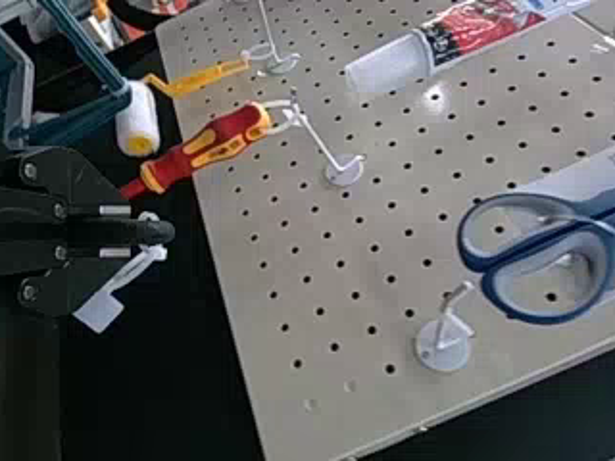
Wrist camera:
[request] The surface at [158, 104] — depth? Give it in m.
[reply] It's 0.51 m away.
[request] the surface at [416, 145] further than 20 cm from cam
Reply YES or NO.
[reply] YES.
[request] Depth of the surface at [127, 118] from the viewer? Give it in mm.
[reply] I'd estimate 428 mm.
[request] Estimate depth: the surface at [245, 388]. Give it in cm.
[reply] It's roughly 31 cm from the lens.
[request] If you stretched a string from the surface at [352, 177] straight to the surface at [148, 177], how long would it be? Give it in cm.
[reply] Estimated: 17 cm.
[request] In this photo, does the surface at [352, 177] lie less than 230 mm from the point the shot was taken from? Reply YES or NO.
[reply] NO.
